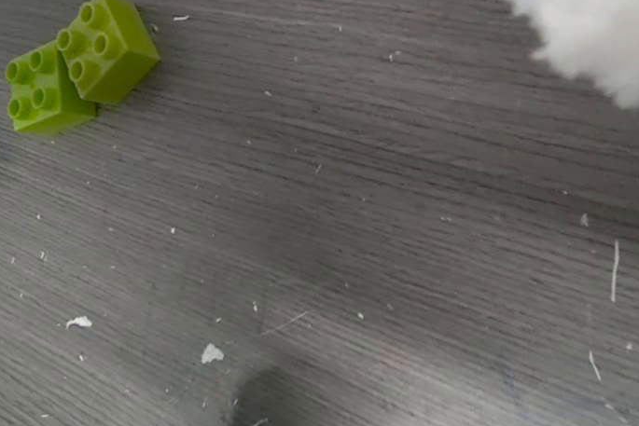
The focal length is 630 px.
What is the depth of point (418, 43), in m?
0.22
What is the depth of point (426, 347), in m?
0.21
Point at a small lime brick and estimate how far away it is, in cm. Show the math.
Position in the image: (107, 49)
Endpoints: (72, 82), (139, 15)
Apparent size = √((139 - 72)² + (82 - 15)²) = 95 px
Physical size ≈ 3.8 cm
Depth = focal length × physical size / apparent size = 630 × 3.8 / 95 = 25.2 cm
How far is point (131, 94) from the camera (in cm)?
28.1
